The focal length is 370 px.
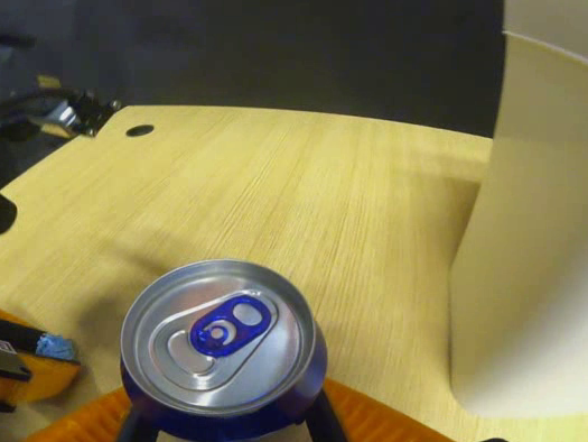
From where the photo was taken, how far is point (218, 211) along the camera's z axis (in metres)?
0.404

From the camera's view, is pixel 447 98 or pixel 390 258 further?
pixel 447 98

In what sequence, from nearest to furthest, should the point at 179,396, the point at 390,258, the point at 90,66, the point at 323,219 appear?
1. the point at 179,396
2. the point at 390,258
3. the point at 323,219
4. the point at 90,66

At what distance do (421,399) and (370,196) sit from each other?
0.863ft

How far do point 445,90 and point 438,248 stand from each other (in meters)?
0.307

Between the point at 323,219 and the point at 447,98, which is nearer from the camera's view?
the point at 323,219

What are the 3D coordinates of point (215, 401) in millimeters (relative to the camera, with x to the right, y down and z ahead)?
(-20, 57, 87)

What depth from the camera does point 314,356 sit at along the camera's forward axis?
10.3 centimetres

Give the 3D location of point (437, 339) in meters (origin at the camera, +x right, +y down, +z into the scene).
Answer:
(0.123, 0.107, 0.267)

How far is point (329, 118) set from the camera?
0.582 meters

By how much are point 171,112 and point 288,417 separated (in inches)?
25.52

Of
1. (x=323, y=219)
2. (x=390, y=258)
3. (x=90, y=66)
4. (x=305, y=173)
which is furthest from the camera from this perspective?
(x=90, y=66)

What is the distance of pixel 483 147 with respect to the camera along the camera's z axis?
1.681 ft

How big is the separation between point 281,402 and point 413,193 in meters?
0.373

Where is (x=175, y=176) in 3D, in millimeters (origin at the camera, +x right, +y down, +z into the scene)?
(-158, -69, 462)

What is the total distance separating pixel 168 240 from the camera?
36.4 cm

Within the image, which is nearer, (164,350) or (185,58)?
(164,350)

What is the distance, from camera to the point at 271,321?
4.02 inches

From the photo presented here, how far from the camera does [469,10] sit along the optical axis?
0.367m

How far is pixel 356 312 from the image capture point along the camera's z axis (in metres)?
0.292

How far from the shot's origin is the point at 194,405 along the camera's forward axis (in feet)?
0.279

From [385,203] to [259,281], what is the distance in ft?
1.059

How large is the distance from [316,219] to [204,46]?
40.2cm
